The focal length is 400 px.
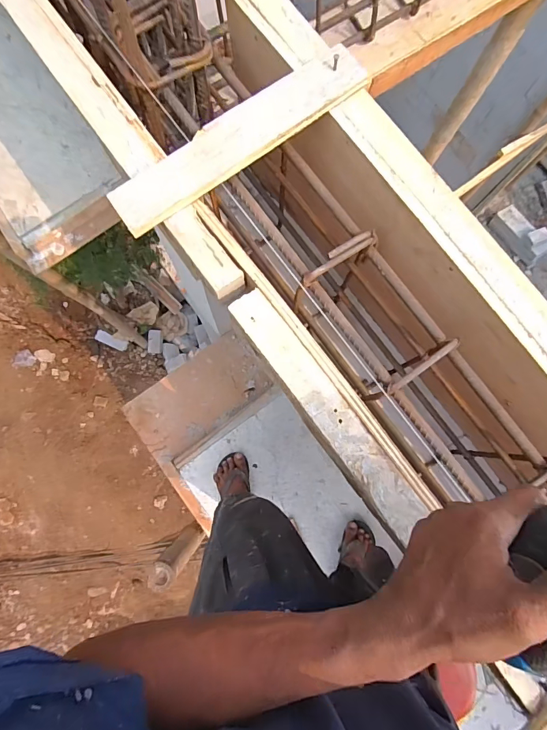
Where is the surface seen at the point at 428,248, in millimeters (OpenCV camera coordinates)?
(165, -124, 422)

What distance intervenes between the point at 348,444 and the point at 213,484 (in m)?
0.920

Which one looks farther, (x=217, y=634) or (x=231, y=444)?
(x=231, y=444)

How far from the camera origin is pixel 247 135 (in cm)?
39.9

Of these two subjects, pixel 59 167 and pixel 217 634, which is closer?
pixel 217 634

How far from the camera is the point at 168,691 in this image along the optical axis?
0.231 meters

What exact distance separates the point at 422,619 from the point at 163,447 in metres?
1.166

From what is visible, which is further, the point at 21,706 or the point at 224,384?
the point at 224,384

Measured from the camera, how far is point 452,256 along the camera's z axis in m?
0.403

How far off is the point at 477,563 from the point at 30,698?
22.9 cm

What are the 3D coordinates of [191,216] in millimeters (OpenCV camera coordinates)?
(-83, -150, 400)

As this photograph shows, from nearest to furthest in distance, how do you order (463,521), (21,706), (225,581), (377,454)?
(21,706) < (463,521) < (377,454) < (225,581)

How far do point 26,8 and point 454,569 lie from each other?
65.5cm

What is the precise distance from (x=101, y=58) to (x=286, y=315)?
409 millimetres

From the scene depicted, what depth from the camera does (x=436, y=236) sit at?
1.329 feet

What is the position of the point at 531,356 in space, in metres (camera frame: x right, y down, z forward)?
(0.255, -0.009, 0.391)

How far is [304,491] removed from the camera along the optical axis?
4.053 ft

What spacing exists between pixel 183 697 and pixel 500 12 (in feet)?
4.248

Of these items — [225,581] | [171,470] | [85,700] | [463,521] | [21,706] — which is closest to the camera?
[21,706]

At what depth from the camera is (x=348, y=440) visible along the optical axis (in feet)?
1.227

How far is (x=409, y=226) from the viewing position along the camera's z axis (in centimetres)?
42.5

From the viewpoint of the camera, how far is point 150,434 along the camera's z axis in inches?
50.93

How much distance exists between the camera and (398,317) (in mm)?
519
